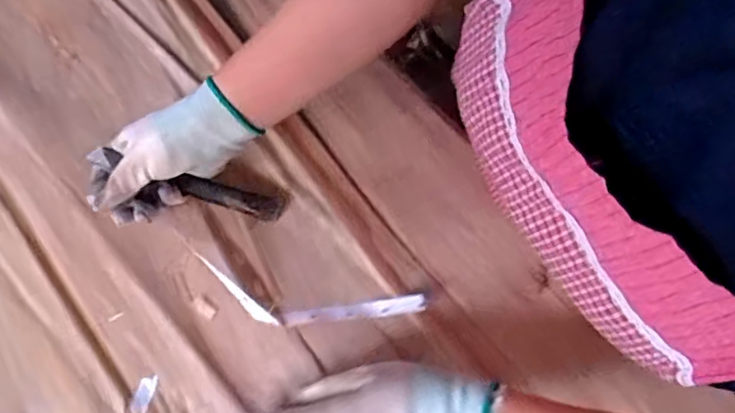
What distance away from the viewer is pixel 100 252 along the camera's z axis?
50.2 centimetres

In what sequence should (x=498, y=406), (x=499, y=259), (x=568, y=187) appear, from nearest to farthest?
(x=568, y=187)
(x=498, y=406)
(x=499, y=259)

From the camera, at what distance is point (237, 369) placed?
471mm

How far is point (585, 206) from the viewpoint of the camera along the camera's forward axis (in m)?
0.286

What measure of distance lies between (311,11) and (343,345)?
0.272 m

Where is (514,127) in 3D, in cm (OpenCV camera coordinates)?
(8.2, -4.4, 31.9)

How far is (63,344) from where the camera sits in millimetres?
471

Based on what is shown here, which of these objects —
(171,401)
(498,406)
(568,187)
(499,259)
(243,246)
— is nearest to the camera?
(568,187)

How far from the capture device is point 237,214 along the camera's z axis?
1.708 feet

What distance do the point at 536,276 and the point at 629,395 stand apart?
13.1 centimetres

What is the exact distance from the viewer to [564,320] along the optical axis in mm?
538

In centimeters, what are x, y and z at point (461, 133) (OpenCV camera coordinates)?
(9.8, -7.6, 59.9)

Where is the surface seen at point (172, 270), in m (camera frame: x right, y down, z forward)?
(-0.169, 0.056, 0.498)

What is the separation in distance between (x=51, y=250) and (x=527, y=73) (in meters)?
0.427

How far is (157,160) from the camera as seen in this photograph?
1.475 feet

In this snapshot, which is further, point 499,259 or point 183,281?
point 499,259

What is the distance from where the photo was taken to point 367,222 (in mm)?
550

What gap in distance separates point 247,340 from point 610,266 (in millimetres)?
302

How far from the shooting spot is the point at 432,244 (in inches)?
22.19

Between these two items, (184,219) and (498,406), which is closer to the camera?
(498,406)

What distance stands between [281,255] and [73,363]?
18.9 cm

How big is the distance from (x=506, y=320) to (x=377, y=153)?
20.6 centimetres

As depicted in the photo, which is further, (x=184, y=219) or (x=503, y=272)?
(x=503, y=272)
